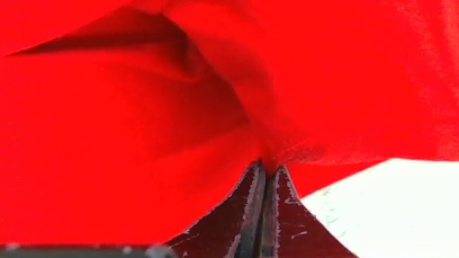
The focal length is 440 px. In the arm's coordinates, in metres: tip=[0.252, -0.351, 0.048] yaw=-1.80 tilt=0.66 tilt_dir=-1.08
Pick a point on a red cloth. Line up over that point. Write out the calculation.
Red cloth: pixel (362, 0)
Going straight down, the gripper lands at: (232, 134)
Offset right in the image ≈ 0.047 m
Offset up in the image ≈ 0.050 m
Image right, in the arm's axes = (cos(yaw), sin(yaw)) = (cos(-1.80), sin(-1.80)) = (-0.227, -0.974)
Image up, in the arm's axes = (-sin(yaw), cos(yaw)) = (0.974, -0.227)
Move = offset right × image right + offset up × image up = 0.047 × (-0.227, -0.974) + 0.050 × (0.974, -0.227) = (0.038, -0.057) m
New position = tip + move = (0.252, -0.351) + (0.038, -0.057) = (0.290, -0.408) m
Distance to move = √(0.038² + (-0.057)²) = 0.069 m
Lined up before moving (within 0.02 m)? 0.069 ≥ 0.02, so no
